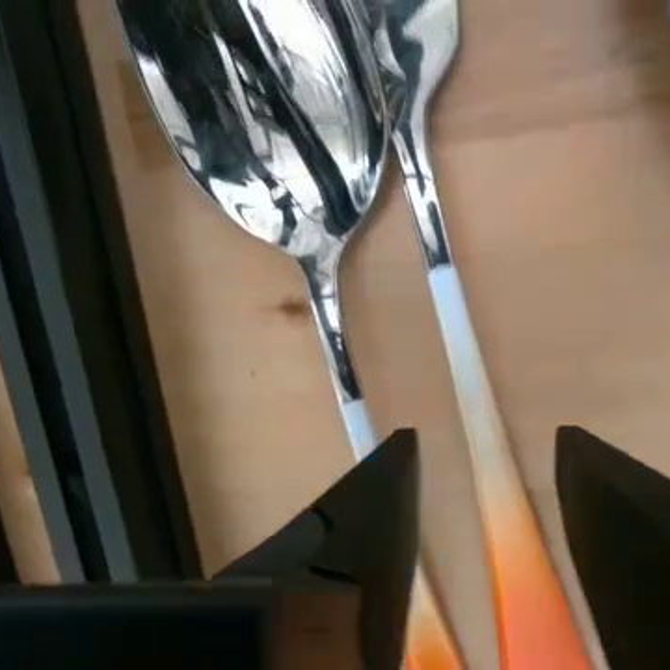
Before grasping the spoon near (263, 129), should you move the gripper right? no
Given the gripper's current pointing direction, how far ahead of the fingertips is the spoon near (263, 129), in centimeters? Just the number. 3.4
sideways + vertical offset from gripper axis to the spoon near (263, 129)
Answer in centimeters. 4.4 to the left, 5.4 up
